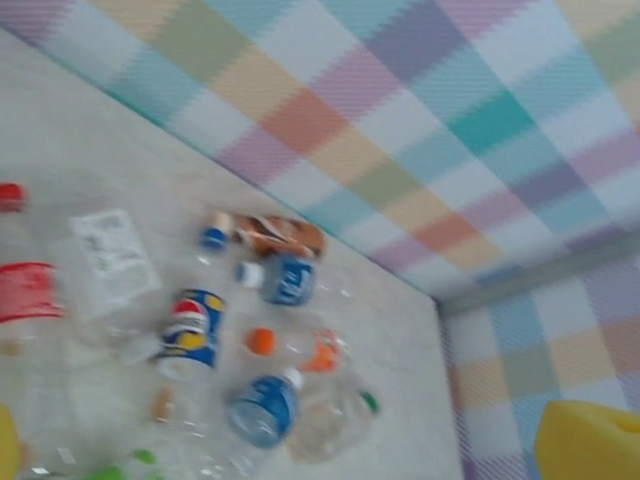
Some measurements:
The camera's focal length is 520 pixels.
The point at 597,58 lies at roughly 24.7 in from the camera.
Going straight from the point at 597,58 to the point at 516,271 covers 18.4 in.
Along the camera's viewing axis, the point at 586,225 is 35.6 in out.
